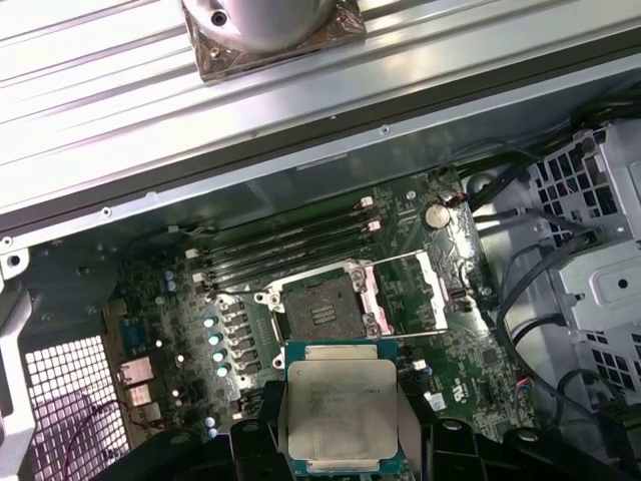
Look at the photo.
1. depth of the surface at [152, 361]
12.1 inches
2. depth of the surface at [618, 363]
11.8 inches
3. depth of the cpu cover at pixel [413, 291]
13.0 inches
